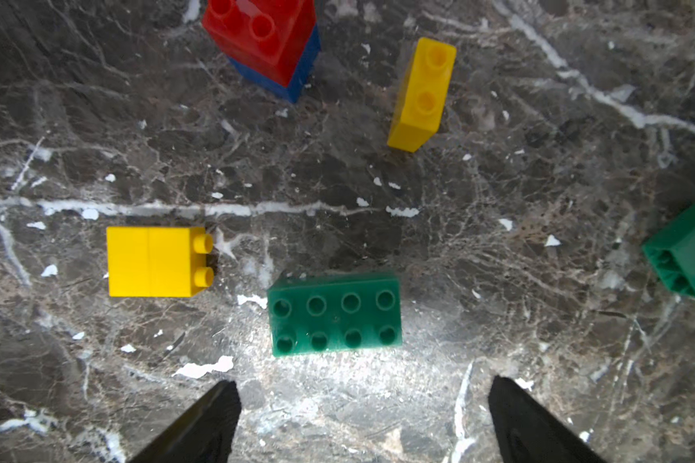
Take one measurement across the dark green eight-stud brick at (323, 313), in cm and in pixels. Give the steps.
Physical size ≈ 6.1 cm
Opposite edges: (270, 318), (400, 306)
Size in pixels = √((400 − 270)² + (318 − 306)²) = 131 px
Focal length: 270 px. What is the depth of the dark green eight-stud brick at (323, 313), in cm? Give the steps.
Depth = focal length × physical size / size in pixels = 270 × 6.1 / 131 = 12.6 cm
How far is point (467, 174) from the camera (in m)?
0.15
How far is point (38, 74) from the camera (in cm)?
13.7
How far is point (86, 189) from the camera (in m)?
0.14
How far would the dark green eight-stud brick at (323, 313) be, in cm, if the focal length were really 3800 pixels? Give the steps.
Depth = focal length × physical size / size in pixels = 3800 × 6.1 / 131 = 176.9 cm
